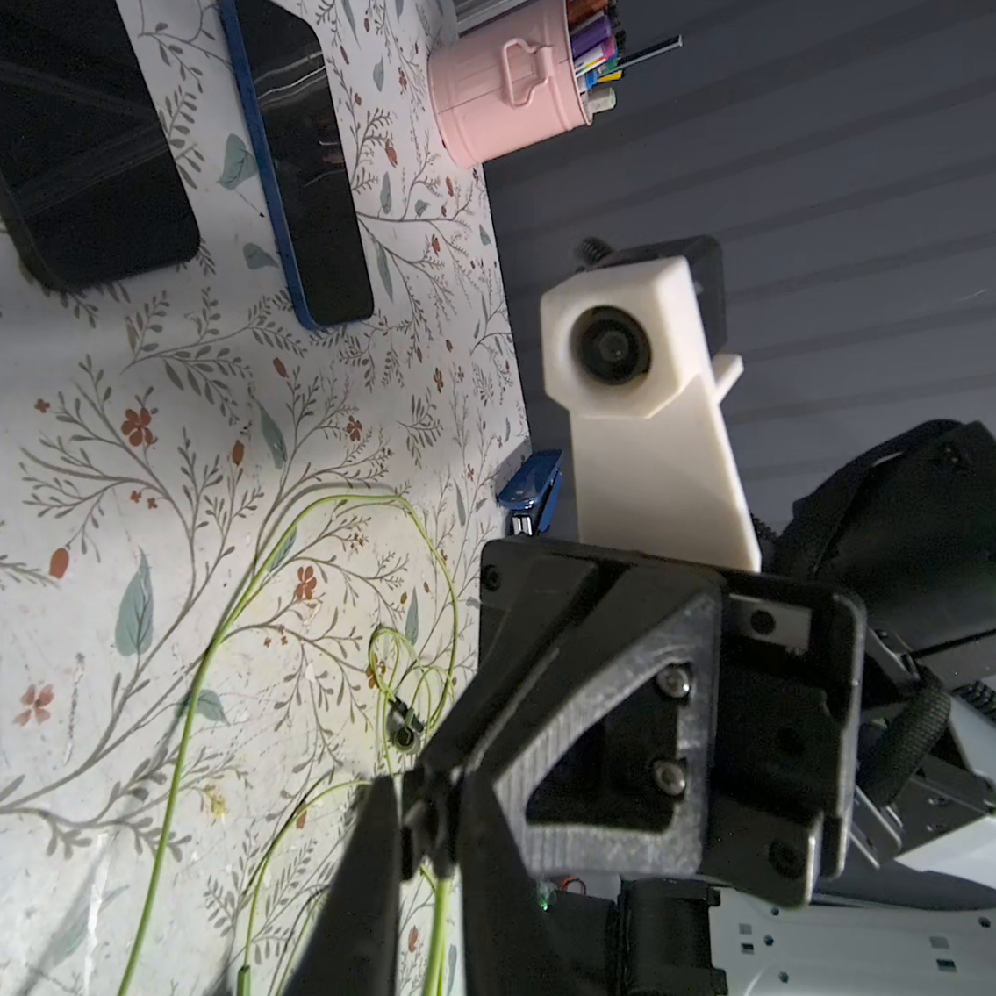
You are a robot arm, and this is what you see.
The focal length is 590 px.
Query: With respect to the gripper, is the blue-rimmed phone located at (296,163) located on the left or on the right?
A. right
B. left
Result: B
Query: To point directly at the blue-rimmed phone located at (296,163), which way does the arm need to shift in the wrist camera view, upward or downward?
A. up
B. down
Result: A
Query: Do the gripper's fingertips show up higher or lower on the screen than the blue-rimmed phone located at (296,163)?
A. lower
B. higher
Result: A
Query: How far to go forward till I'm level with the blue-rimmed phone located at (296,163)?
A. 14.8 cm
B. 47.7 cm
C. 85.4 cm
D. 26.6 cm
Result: D
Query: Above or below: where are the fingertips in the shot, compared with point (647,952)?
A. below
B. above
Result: B
